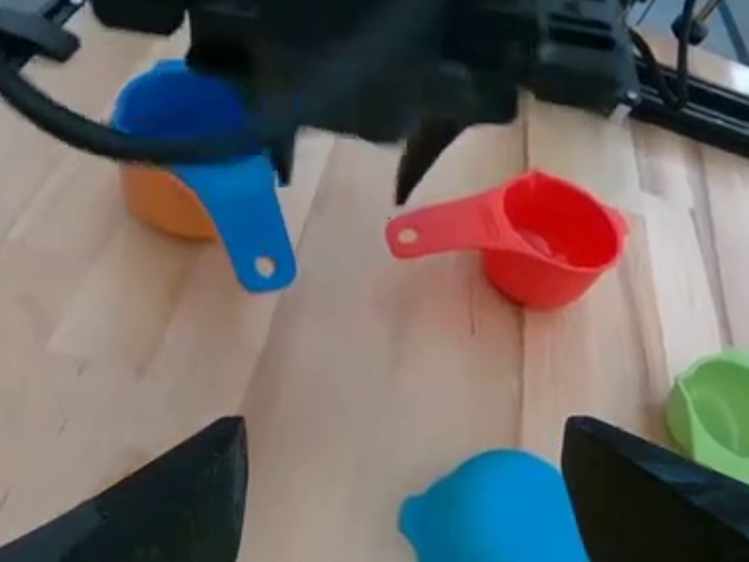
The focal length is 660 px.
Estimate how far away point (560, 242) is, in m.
0.41
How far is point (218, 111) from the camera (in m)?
0.35
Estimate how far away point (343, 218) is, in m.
0.40
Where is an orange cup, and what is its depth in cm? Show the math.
Pixel: (166, 192)
Edge pixels: (122, 172), (212, 239)
Span in the image = √((212 − 122)² + (239 − 172)²) = 112 px
True span ≈ 5.7 cm
Distance from the camera = focal length × true span ÷ span in the image = 660 × 5.7 ÷ 112 = 33.6 cm
